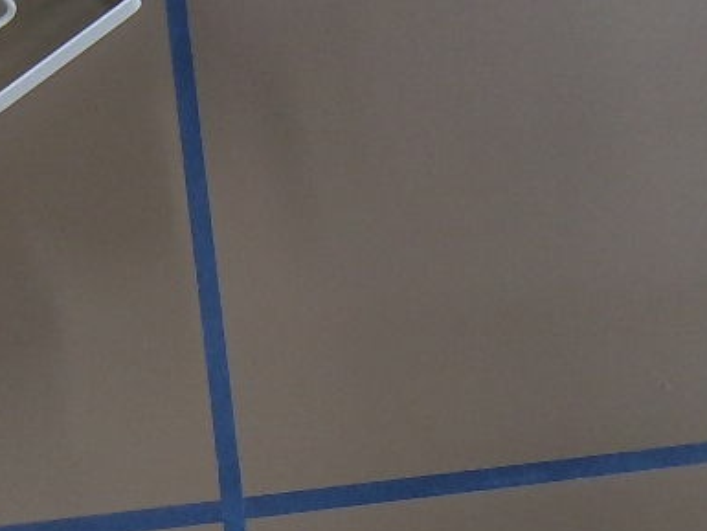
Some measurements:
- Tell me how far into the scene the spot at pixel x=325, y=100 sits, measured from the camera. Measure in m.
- 0.401 m
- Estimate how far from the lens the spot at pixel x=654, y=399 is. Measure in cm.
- 39.6 cm
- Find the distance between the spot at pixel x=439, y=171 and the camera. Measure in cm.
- 40.1 cm
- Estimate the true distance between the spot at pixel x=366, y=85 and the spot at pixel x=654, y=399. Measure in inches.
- 7.8 in
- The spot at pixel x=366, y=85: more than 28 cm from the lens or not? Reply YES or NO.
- YES
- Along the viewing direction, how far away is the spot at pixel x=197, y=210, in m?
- 0.389 m
